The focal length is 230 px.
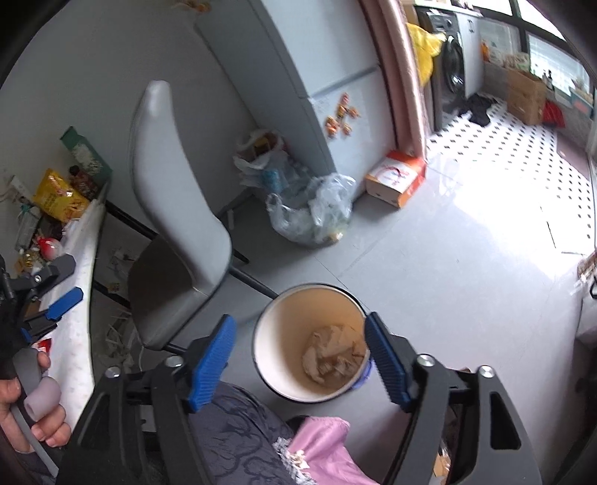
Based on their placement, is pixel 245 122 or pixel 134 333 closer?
pixel 245 122

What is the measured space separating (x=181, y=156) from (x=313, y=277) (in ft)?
2.225

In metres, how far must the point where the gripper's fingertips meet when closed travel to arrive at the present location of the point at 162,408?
0.091

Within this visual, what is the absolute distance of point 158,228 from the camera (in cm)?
40.4

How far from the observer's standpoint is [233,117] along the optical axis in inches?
38.98

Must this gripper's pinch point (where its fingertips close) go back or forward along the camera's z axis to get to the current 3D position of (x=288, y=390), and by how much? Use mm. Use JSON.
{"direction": "forward", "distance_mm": 275}

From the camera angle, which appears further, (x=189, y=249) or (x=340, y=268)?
(x=340, y=268)

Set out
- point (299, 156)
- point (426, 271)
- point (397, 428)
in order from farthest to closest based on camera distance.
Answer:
point (299, 156)
point (426, 271)
point (397, 428)

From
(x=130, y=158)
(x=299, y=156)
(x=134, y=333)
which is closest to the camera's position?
(x=130, y=158)

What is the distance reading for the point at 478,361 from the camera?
0.529 metres

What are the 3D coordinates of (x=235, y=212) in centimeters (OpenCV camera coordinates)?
(-38.4, -26.9, 135.2)

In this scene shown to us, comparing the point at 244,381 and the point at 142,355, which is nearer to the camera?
the point at 244,381

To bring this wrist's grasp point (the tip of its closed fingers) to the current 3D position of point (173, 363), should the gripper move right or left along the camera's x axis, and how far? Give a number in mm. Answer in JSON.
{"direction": "left", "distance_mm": 49}

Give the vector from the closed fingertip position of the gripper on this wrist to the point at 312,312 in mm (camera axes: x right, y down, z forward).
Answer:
(32, 100, 421)

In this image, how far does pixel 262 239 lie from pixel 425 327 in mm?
849

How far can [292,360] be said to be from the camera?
1.823ft

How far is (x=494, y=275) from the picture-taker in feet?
2.097

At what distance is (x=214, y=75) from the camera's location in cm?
78.6

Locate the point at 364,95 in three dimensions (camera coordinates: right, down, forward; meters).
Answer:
(0.265, -0.644, 0.726)

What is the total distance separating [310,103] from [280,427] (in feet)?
2.903

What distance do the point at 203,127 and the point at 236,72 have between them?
0.321m

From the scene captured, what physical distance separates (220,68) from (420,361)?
124.2 centimetres

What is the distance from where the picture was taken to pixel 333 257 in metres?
0.958

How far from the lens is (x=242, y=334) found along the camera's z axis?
2.998ft

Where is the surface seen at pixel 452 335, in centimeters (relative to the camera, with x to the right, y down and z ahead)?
(52.1, 27.0, 61.8)

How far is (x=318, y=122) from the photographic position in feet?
2.292

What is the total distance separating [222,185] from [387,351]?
1281mm
